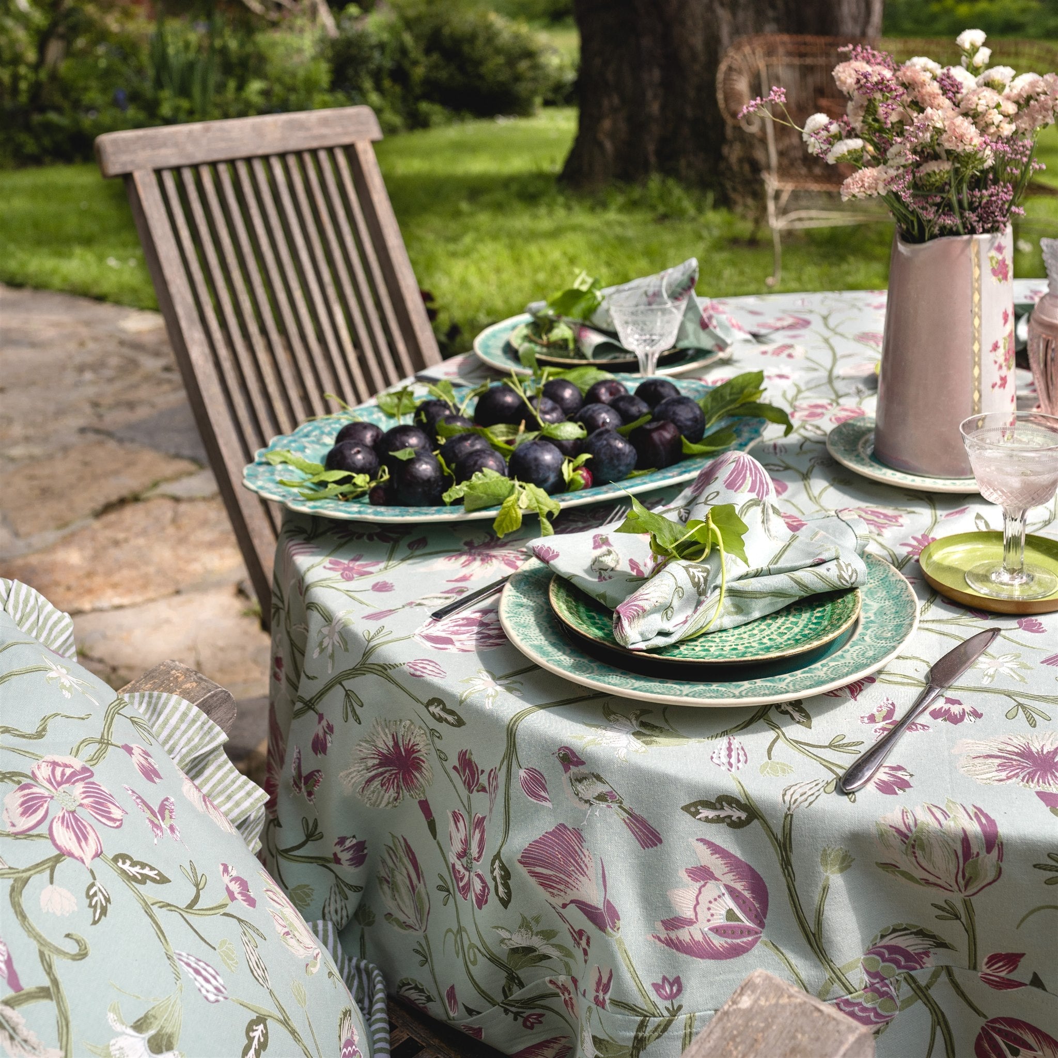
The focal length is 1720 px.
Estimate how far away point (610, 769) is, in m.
1.11
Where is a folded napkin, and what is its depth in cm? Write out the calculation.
Location: (698, 582)
Opposite edges: (553, 569), (867, 538)
Size in the image = √((867 − 553)² + (569 − 538)²) = 316 px
Actual size ≈ 22.6 cm
Depth = focal length × actual size / size in the image = 1720 × 22.6 / 316 = 123.0 cm
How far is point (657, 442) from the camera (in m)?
1.47
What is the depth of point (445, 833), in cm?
124.6
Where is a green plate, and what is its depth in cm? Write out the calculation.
Location: (731, 691)
Opposite edges: (512, 643), (899, 650)
Size in the image = √((899 − 512)² + (650 − 643)²) = 387 px
Actual size ≈ 26.6 cm
Depth = focal length × actual size / size in the image = 1720 × 26.6 / 387 = 118.2 cm
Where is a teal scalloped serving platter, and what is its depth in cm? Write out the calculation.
Location: (361, 510)
Opposite edges: (243, 480), (763, 430)
Size in the image = √((763 − 243)² + (480 − 430)²) = 522 px
Actual size ≈ 44.4 cm
Depth = focal length × actual size / size in the image = 1720 × 44.4 / 522 = 146.3 cm
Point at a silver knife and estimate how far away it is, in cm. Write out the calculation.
Location: (922, 700)
Opposite edges: (842, 791), (990, 628)
Size in the image = √((990 − 842)² + (791 − 628)²) = 220 px
Actual size ≈ 14.7 cm
Depth = focal length × actual size / size in the image = 1720 × 14.7 / 220 = 114.9 cm
